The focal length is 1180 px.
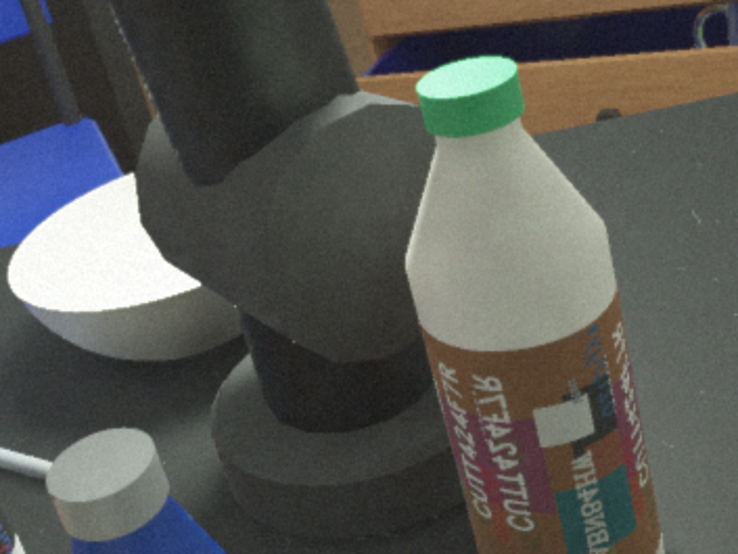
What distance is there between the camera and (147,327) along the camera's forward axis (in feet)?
1.904

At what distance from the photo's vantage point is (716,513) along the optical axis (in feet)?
1.515

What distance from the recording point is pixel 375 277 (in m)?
0.446

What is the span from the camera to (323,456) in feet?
1.576

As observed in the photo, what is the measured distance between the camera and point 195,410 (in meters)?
0.594

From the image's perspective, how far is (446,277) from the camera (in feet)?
1.212

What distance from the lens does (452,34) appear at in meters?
1.628

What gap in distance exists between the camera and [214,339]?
2.002 feet
